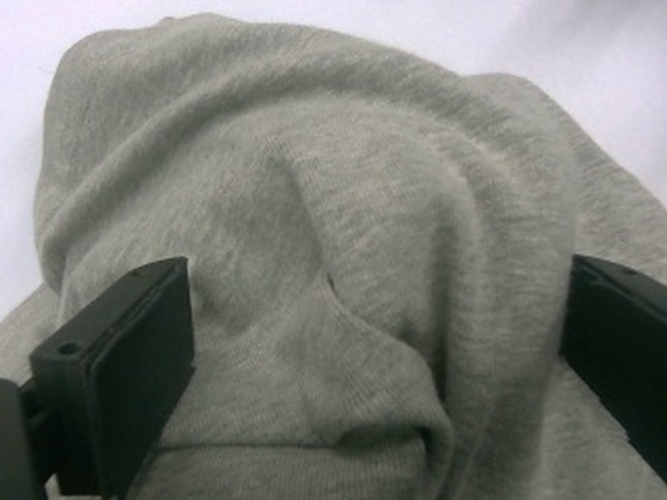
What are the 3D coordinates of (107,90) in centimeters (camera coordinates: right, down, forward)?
(-6.3, -4.5, 12.6)

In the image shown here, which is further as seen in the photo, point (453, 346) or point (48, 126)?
point (48, 126)

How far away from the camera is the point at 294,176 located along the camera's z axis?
76 millimetres

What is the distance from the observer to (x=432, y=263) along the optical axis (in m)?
0.07

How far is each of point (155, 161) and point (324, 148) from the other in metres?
0.05

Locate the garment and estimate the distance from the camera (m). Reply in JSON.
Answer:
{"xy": [334, 238], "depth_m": 0.071}

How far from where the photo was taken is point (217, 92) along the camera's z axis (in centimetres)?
9.6

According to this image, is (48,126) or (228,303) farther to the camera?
(48,126)

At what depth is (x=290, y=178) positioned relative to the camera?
0.254 feet

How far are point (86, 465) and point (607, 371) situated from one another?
0.08 m

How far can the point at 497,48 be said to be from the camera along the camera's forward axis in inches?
9.19

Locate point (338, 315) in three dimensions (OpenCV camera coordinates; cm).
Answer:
(0.1, 0.9, 6.4)

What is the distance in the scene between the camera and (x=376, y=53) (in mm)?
86

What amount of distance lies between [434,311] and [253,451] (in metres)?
0.04

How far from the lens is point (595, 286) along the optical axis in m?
0.08

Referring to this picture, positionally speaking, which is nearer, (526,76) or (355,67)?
(355,67)

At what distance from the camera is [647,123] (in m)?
0.22

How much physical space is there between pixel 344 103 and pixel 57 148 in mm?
117
